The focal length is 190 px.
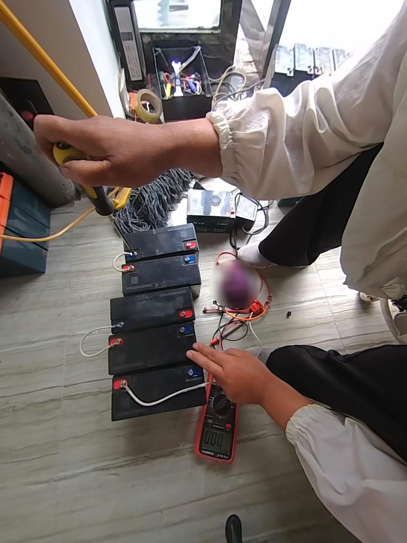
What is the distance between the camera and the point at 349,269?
0.295 meters

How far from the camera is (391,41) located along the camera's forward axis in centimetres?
16.0

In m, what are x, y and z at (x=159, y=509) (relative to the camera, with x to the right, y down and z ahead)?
(-0.104, 0.560, 0.441)

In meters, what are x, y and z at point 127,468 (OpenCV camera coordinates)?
(-0.186, 0.481, 0.459)

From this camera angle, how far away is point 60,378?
0.510 metres

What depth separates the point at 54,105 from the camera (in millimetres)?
563

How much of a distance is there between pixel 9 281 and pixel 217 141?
0.739 meters

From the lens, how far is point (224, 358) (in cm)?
34.9

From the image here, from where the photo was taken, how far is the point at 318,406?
27.9 cm

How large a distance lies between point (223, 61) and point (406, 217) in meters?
1.300

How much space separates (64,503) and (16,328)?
44.8 centimetres

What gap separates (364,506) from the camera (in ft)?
0.639

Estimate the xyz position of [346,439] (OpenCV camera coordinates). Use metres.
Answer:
(0.174, 0.204, 0.228)

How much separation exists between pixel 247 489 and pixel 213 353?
1.305 feet

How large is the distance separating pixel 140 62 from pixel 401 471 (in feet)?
4.432

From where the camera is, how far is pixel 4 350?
1.727ft

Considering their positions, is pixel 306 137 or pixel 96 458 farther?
pixel 96 458

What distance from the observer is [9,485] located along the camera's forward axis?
1.444ft

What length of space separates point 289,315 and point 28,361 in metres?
0.759

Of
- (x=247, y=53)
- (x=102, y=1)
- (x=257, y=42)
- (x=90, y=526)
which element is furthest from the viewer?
(x=257, y=42)

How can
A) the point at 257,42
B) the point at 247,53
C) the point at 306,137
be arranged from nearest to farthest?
the point at 306,137, the point at 247,53, the point at 257,42

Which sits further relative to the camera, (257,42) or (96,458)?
(257,42)
